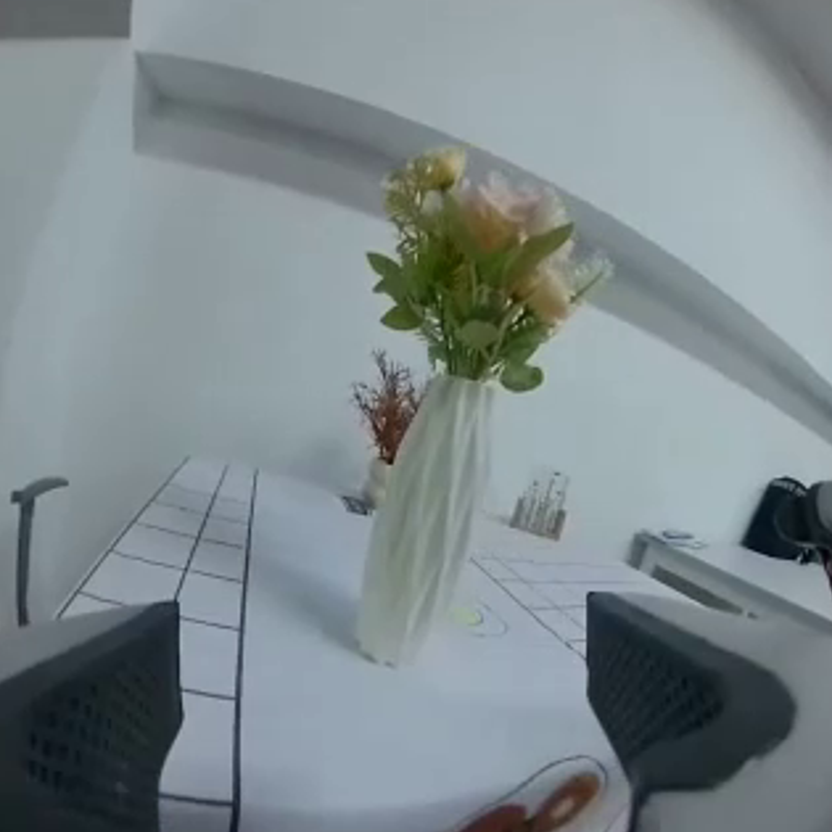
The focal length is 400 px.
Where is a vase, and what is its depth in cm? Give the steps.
Location: (421, 529)
Edge pixels: (381, 510), (470, 533)
Span in the image = √((470 − 381)² + (533 − 510)²) = 92 px
Physical span ≈ 6.2 cm
Depth = focal length × physical span / span in the image = 400 × 6.2 / 92 = 27.0 cm
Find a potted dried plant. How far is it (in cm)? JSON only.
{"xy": [386, 402], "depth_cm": 67.0}
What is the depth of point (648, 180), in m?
0.81
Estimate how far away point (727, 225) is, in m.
0.89
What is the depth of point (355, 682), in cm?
23.3
